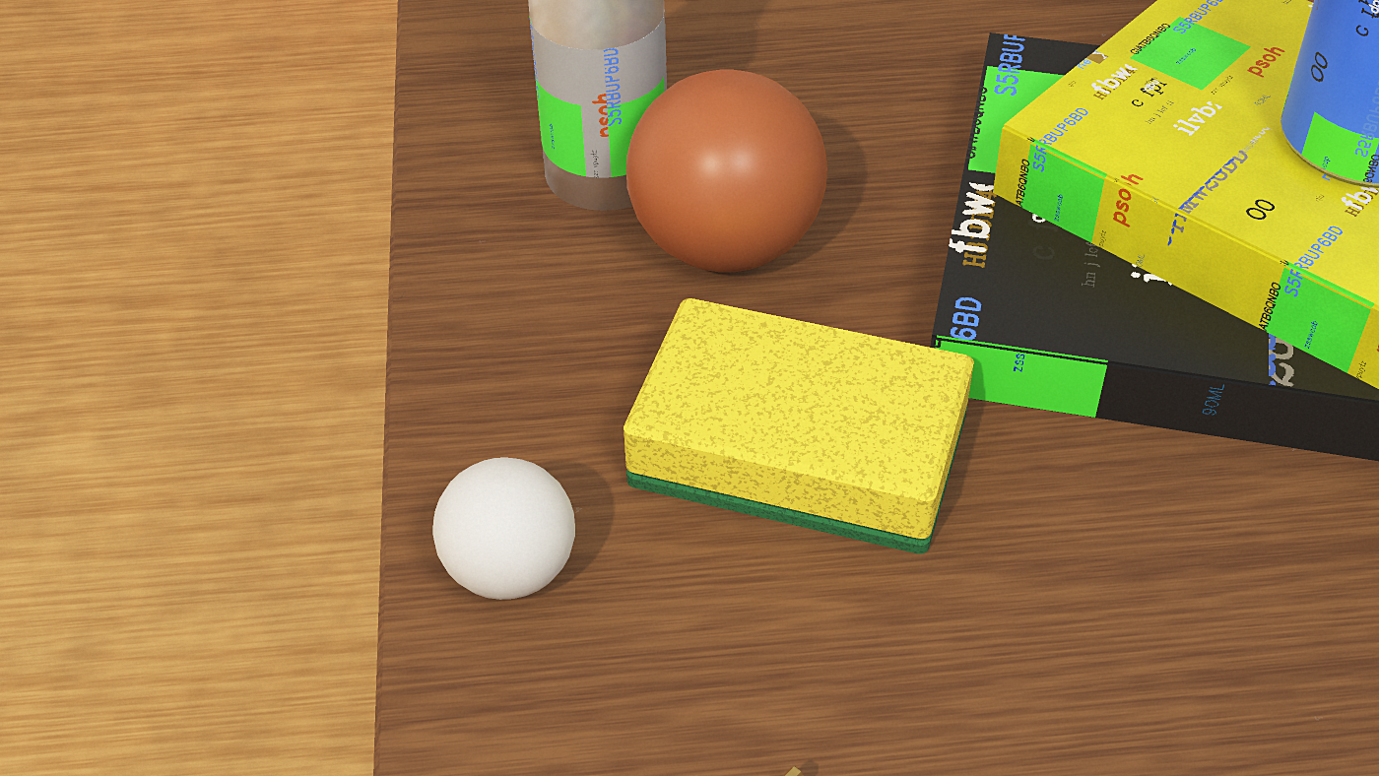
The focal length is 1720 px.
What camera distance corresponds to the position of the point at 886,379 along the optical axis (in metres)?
0.511

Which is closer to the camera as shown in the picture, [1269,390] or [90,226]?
[1269,390]

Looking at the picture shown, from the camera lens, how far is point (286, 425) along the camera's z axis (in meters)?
1.650

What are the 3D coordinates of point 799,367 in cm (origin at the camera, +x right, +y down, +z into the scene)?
(3.3, -0.6, 51.5)

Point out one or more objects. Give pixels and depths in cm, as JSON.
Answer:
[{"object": "ball", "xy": [726, 170], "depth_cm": 53.7}]

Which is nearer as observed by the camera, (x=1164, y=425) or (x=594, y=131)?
(x=1164, y=425)

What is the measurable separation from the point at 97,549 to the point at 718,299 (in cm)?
112.8

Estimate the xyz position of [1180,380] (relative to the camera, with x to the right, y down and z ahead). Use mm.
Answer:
(148, -2, 517)

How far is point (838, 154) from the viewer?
0.628 metres

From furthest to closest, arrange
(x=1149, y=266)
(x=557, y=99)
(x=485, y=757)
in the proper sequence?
(x=557, y=99) > (x=1149, y=266) > (x=485, y=757)

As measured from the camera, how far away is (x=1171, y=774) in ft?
1.470

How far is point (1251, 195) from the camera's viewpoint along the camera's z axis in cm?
52.8

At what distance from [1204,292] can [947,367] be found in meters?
0.089

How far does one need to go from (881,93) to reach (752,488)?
0.216 meters

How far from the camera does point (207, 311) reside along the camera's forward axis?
1.763 m

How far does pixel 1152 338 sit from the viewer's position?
52.5 centimetres

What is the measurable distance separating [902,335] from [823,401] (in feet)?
0.223

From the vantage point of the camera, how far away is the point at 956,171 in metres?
0.620
